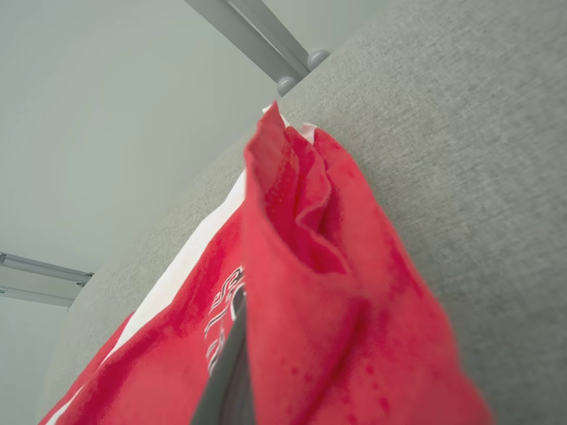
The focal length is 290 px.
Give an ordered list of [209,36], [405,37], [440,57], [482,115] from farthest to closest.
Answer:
[209,36] > [405,37] > [440,57] > [482,115]

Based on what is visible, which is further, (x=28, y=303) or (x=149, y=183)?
(x=28, y=303)

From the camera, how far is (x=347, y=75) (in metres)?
0.190

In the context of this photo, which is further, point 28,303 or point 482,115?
point 28,303

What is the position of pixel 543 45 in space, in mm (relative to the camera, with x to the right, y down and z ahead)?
(99, -64, 107)

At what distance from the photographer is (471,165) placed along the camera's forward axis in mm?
107

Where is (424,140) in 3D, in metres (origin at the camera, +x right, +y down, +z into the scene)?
(0.061, -0.031, 0.126)

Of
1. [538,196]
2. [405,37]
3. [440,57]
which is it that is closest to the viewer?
[538,196]

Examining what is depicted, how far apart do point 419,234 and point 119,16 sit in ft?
1.692

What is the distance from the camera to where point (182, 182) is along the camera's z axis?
27.75 inches

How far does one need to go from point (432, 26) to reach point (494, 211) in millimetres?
118

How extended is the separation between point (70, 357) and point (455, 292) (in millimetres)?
402

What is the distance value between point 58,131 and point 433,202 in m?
0.689

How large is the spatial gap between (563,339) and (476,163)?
0.199 ft

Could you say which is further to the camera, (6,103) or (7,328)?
(7,328)

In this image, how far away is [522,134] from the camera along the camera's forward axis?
99 mm

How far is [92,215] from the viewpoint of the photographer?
2.569 ft

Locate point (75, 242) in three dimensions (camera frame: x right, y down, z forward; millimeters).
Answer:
(-638, 93, 880)

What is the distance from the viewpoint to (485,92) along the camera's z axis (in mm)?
115

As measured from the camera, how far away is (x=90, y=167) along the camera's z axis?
2.108ft

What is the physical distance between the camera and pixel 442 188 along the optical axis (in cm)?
11.1

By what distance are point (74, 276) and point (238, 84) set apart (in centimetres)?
95.5

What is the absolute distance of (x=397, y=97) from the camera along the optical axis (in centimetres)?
14.8
